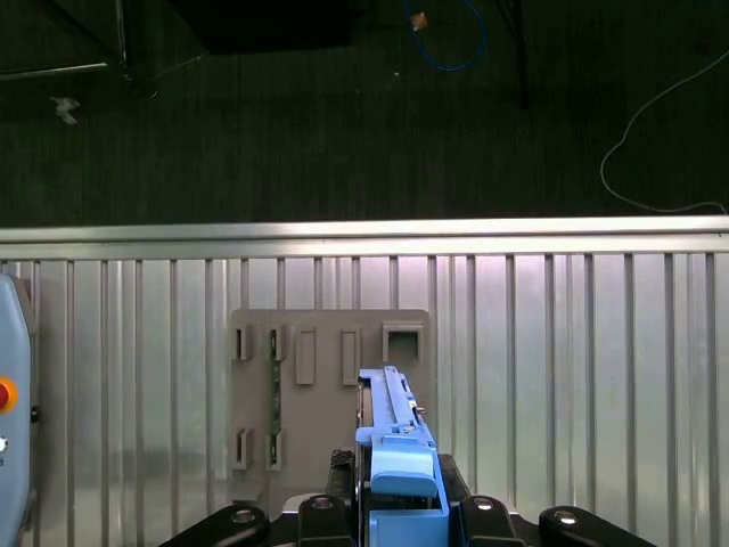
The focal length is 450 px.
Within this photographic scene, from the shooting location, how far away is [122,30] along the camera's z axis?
52.21 inches

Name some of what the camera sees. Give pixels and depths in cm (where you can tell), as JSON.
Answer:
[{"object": "bench", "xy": [570, 376], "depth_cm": 45.8}, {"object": "disk", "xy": [393, 429]}, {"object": "grey holder", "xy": [330, 386], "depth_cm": 46.3}]

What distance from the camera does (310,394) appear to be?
0.464 m

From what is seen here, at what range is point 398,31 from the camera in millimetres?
1293

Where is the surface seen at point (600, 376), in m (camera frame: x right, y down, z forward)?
(0.241, 0.099, 0.456)

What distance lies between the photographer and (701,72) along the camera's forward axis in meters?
1.240

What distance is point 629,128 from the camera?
4.099ft

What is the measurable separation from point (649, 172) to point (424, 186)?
0.628 meters

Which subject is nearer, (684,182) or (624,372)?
(624,372)

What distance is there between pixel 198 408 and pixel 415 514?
0.425 metres

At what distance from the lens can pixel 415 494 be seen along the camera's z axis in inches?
4.43

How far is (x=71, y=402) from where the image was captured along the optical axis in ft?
1.621

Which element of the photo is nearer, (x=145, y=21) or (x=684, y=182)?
(x=684, y=182)

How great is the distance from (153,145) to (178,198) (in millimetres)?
183

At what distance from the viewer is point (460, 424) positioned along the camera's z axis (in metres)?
0.465

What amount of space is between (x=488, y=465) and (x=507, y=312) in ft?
0.521

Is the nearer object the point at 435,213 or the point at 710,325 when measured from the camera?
the point at 710,325

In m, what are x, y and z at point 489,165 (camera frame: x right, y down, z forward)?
(0.352, -0.321, 1.273)
